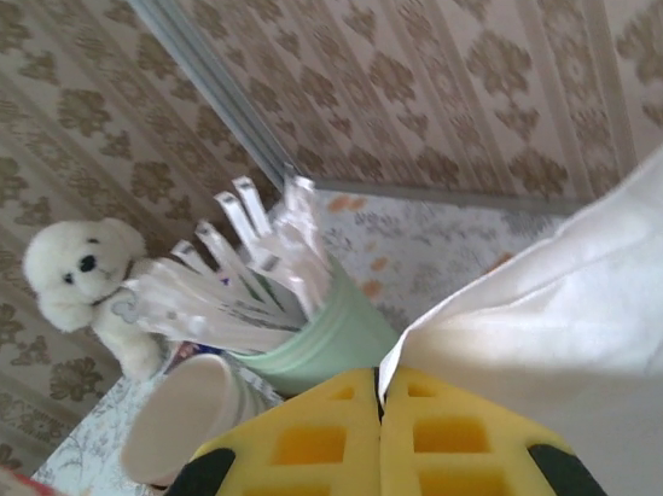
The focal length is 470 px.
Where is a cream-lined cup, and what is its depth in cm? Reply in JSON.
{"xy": [203, 400], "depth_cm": 32.1}
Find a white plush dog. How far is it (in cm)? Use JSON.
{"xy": [76, 264], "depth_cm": 55.9}
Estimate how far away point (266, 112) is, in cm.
78.9
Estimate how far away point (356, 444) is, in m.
0.064
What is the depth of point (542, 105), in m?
0.446
